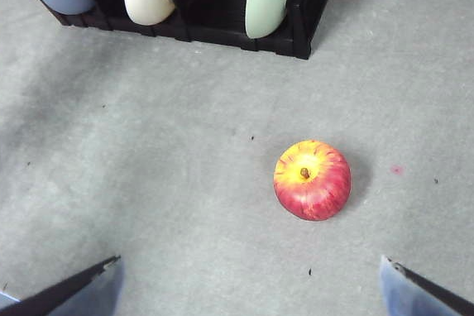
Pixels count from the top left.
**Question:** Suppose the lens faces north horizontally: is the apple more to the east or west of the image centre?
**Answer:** East.

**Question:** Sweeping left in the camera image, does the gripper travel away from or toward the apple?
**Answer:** Away from.

